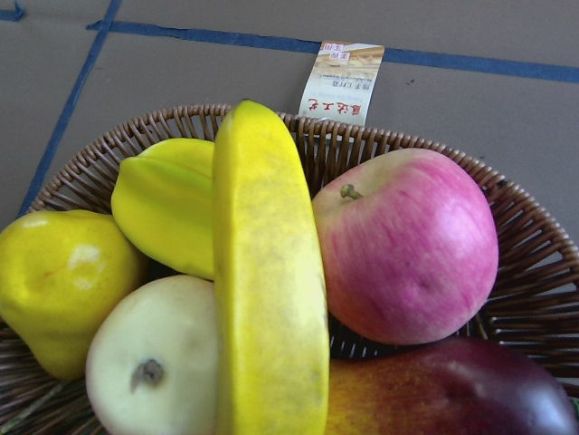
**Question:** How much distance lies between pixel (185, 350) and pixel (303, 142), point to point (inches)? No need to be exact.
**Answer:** I'd say 5 inches.

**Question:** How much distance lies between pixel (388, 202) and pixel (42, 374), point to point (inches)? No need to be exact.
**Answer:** I'd say 9 inches.

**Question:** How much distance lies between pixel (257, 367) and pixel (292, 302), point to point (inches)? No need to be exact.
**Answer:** I'd say 1 inch.

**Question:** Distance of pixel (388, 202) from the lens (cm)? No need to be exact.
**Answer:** About 16 centimeters.

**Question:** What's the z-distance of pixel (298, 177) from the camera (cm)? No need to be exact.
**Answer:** I'd estimate 17 centimeters.

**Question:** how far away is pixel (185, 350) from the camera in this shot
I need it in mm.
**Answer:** 167 millimeters, roughly.

